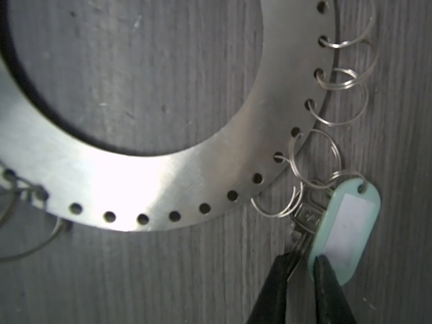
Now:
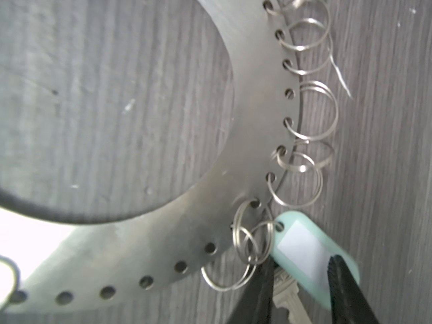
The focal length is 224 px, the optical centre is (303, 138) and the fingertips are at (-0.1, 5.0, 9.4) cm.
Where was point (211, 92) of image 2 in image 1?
[214, 1]
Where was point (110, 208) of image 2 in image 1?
[135, 125]
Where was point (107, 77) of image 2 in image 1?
out of view
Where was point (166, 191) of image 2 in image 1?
[183, 109]
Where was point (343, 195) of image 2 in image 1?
[373, 115]
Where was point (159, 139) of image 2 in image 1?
[169, 55]
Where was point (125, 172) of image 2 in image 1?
[143, 90]
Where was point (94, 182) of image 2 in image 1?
[118, 101]
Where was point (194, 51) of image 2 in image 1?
out of view
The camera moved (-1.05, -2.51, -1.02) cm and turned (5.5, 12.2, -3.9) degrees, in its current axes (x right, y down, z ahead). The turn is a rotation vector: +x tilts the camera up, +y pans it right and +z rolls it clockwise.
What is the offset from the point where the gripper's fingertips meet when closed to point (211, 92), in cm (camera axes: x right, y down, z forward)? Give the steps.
In image 1: (214, 1)
Lens distortion: small
With the camera's turn undone = (214, 1) rotated by (-5.5, -12.2, 3.9) degrees = (170, 9)
Parallax in y = 9 - 92 = -83 px
Pixels from centre = 9 - 138 = -129 px
Depth = (focal length * move down - pixels from centre * move ahead) / parallax = (224 * (-2.51) - (-129) * (-1.02)) / (-83) = (-562.24 - 131.58) / (-83) = -693.82 / (-83) = 8.4 cm
Right of the camera = (x - centre x) * depth / focal length = (211 - 303) * 8.4 / 224 = -3.5 cm
Down from the camera = (y - centre y) * depth / focal length = (92 - 138) * 8.4 / 224 = -1.7 cm
Offset = (right, down, depth) - fingertips = (-3.5, -1.7, 8.4) - (-0.1, 5.0, 9.4) = (-3.4, -6.7, -1.0) cm
Between the fingers? no
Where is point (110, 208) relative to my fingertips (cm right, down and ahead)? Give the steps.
In image 1: (135, 125)
Lens distortion: small
With the camera's turn undone = (135, 125) rotated by (-5.5, -12.2, 3.9) degrees = (47, 130)
Parallax in y = 130 - 208 = -78 px
Pixels from centre = 130 - 138 = -8 px
Depth = (focal length * move down - pixels from centre * move ahead) / parallax = (224 * (-2.51) - (-8) * (-1.02)) / (-78) = (-562.24 - 8.16) / (-78) = -570.4 / (-78) = 7.3 cm
Right of the camera ~ -6.3 cm
Down from the camera ~ 2.1 cm
Offset = (right, down, depth) - fingertips = (-6.3, 2.1, 7.3) - (-0.1, 5.0, 9.4) = (-6.2, -2.9, -2.1) cm
Between the fingers? no
